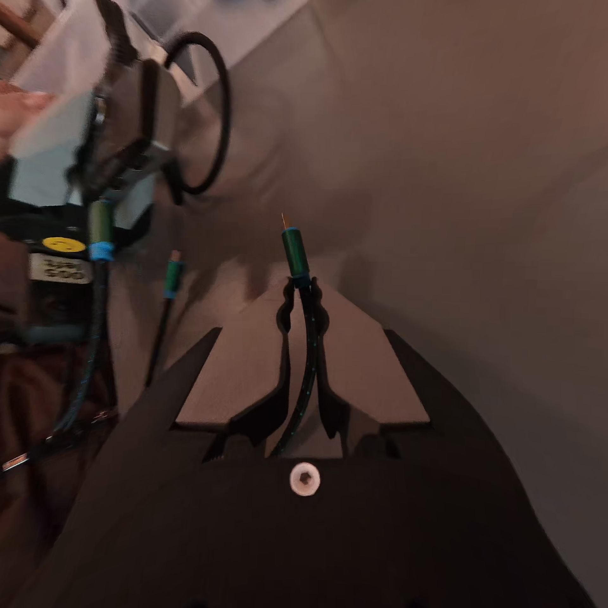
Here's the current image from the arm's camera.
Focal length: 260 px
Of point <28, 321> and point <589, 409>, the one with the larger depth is point <28, 321>.
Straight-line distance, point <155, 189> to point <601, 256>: 362 mm.
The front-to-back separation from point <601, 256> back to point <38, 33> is 3105 mm.
